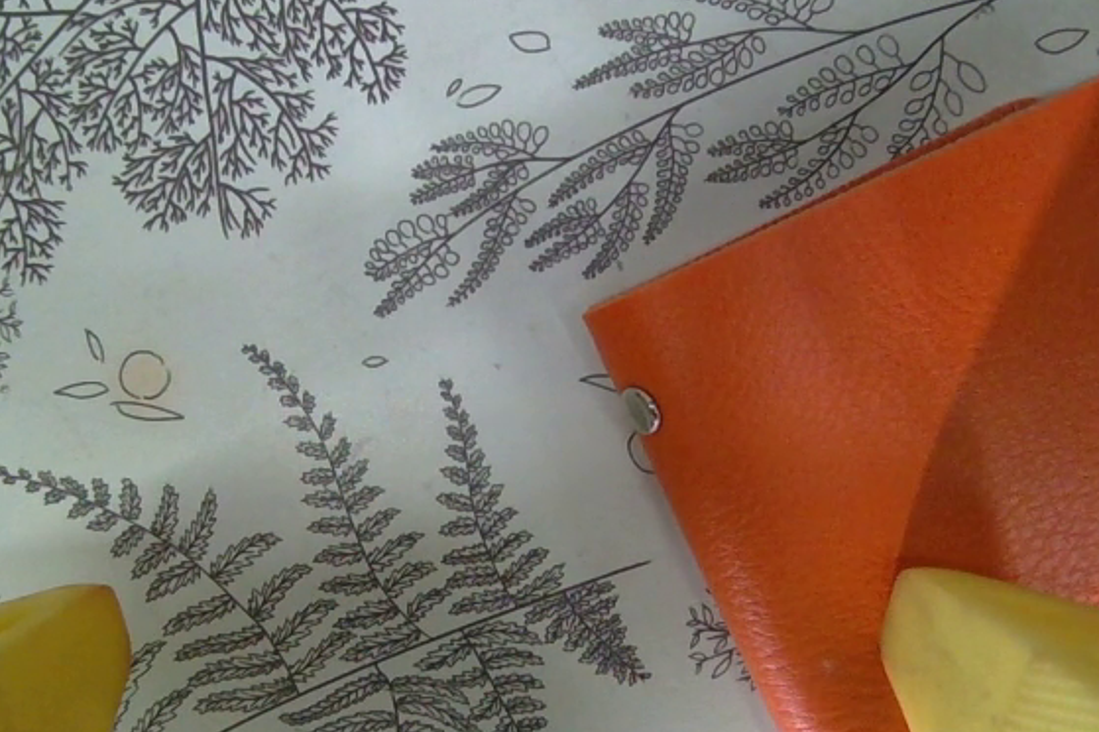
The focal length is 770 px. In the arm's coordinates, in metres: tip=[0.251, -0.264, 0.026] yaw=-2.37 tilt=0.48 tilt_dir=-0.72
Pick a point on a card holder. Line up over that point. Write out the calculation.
Card holder: at (858, 433)
Going straight down, the gripper lands at: (508, 584)
Offset right in the image ≈ 0.042 m
Offset up in the image ≈ 0.022 m
Image right, in the arm's axes = (cos(yaw), sin(yaw)) = (cos(-2.37), sin(-2.37)) = (-0.717, -0.697)
Image up, in the arm's axes = (-sin(yaw), cos(yaw)) = (0.697, -0.717)
Move = offset right · image right + offset up · image up = 0.042 · (-0.717, -0.697) + 0.022 · (0.697, -0.717) = (-0.015, -0.045) m
New position = tip + move = (0.251, -0.264) + (-0.015, -0.045) = (0.236, -0.309) m
Length of the move = √((-0.015)² + (-0.045)²) = 0.047 m
Lined up before moving (within 0.02 m)? 0.047 ≥ 0.02, so no
